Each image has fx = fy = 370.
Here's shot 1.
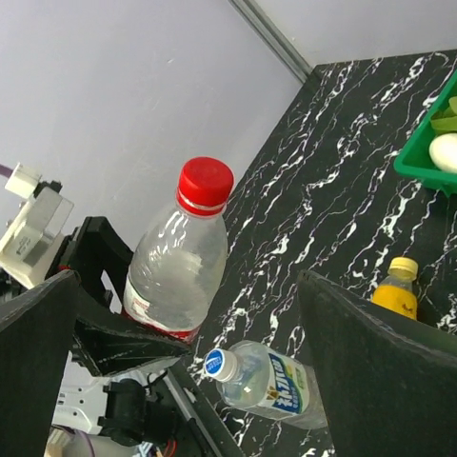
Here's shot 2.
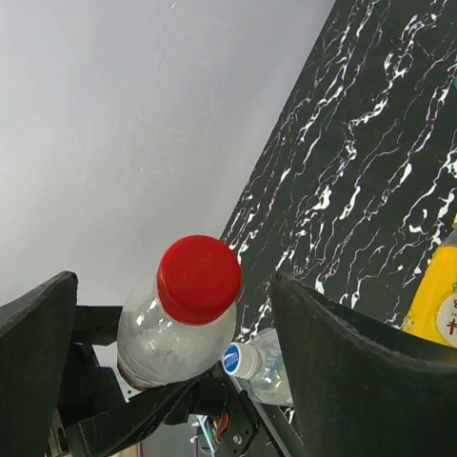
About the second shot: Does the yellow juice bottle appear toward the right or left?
Right.
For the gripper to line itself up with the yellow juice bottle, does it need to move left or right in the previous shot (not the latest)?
Right.
